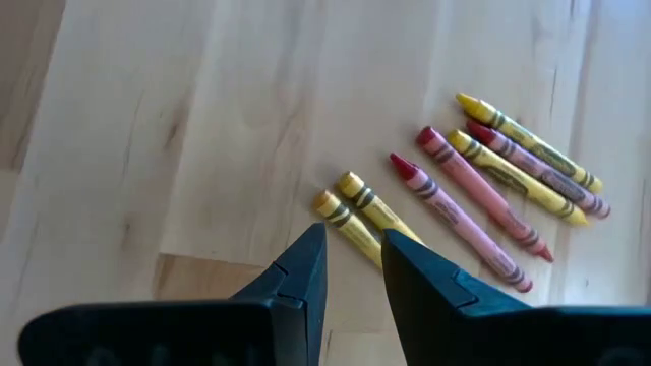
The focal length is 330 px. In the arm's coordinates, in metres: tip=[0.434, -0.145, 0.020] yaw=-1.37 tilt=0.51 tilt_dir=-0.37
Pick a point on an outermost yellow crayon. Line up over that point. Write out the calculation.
Outermost yellow crayon: pixel (329, 206)
Going straight down, the gripper lands at: (340, 233)
Gap right in the image ≈ -0.005 m
Gap up in the image ≈ 0.010 m
Image right, in the arm's axes = (cos(yaw), sin(yaw)) = (cos(-1.37), sin(-1.37)) = (0.199, -0.980)
Image up, in the arm's axes = (-sin(yaw), cos(yaw)) = (0.980, 0.199)
Move = gap right × image right + gap up × image up = -0.005 × (0.199, -0.980) + 0.010 × (0.980, 0.199) = (0.009, 0.007) m
Target = tip + move = (0.434, -0.145) + (0.009, 0.007) = (0.443, -0.138) m
Distance to move = √(0.009² + 0.007²) = 0.011 m
Already lined up (within 0.02 m)? 0.011 < 0.02, so yes
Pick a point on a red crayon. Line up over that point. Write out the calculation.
Red crayon: pixel (419, 182)
Going straight down, the gripper lands at: (340, 233)
Gap right in the image ≈ 0.034 m
Gap up in the image ≈ 0.021 m
Image right, in the arm's axes = (cos(yaw), sin(yaw)) = (cos(-1.37), sin(-1.37)) = (0.199, -0.980)
Image up, in the arm's axes = (-sin(yaw), cos(yaw)) = (0.980, 0.199)
Move = gap right × image right + gap up × image up = 0.034 × (0.199, -0.980) + 0.021 × (0.980, 0.199) = (0.027, -0.029) m
Target = tip + move = (0.434, -0.145) + (0.027, -0.029) = (0.461, -0.174) m
Distance to move = √(0.027² + (-0.029)²) = 0.040 m
Already lined up (within 0.02 m)? 0.040 ≥ 0.02, so no
